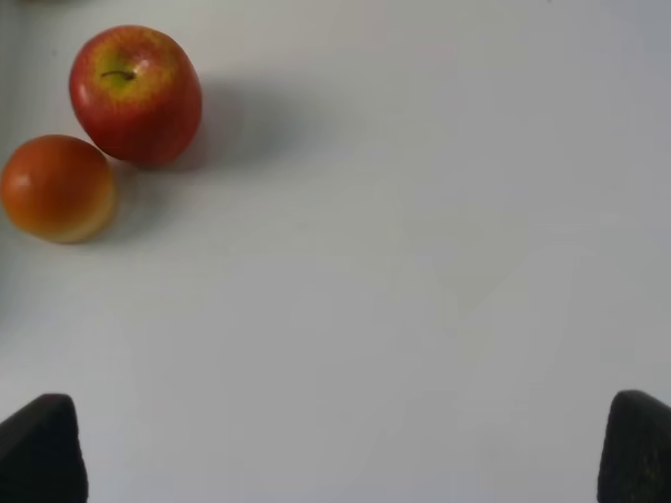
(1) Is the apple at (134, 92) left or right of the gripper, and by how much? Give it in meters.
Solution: Best guess: 0.101m to the left.
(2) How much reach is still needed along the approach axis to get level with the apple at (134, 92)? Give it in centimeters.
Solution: Roughly 30.6cm.
